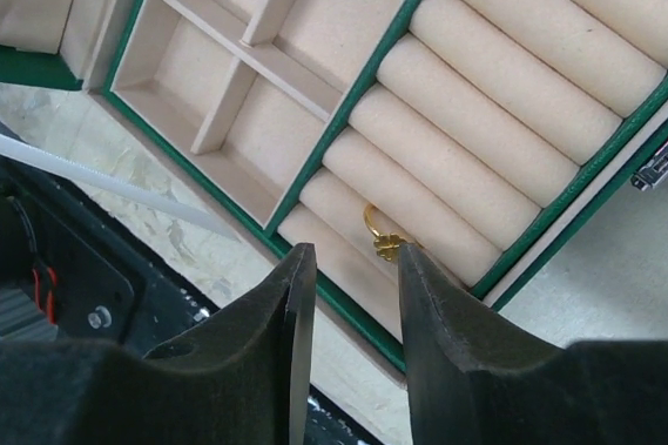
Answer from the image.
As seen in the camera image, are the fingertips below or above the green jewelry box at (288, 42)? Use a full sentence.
In the camera image, the fingertips are below the green jewelry box at (288, 42).

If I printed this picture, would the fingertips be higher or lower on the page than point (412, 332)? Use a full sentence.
The fingertips are higher in the picture.

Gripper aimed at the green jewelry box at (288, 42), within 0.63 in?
no

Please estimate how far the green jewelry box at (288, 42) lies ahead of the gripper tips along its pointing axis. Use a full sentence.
Ignoring sideways offset, the green jewelry box at (288, 42) is ahead of the fingertips along the tool axis by 7.2 cm.

